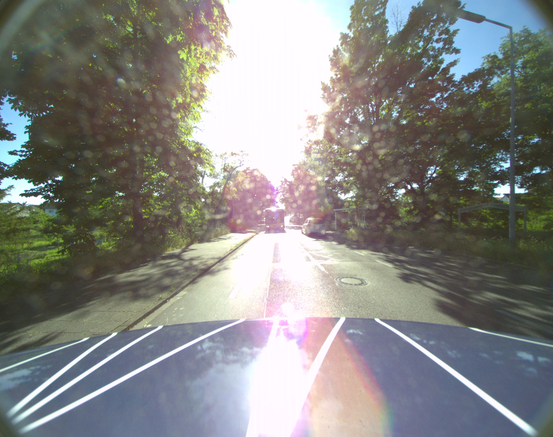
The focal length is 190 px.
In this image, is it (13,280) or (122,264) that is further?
(122,264)

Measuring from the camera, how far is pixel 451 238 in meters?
8.96

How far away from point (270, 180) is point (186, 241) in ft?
136

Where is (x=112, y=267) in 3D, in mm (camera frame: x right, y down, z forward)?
(-5006, 1432, 5900)

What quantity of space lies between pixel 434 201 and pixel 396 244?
1434 centimetres

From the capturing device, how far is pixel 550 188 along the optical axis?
10652 mm

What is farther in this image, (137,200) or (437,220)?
(437,220)

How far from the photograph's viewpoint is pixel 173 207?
11.4m

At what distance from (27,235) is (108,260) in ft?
18.9

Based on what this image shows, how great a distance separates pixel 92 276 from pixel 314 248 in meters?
8.88

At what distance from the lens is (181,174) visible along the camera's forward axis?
834 cm

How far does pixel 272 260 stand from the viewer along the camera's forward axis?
25.5 ft

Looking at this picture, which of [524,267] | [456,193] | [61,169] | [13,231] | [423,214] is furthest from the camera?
[423,214]

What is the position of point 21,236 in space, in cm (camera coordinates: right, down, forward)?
(-1101, 70, 835)

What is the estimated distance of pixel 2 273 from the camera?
4436 mm

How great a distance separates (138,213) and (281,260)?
7213mm

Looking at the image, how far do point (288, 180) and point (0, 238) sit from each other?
43.9 m

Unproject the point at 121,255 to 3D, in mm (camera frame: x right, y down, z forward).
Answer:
(-5543, 1227, 6891)

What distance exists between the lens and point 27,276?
14.8 ft

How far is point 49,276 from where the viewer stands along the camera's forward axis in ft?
15.6

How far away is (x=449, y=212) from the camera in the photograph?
2322 cm

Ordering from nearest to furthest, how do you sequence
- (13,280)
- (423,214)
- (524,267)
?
1. (13,280)
2. (524,267)
3. (423,214)

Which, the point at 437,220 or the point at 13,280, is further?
the point at 437,220
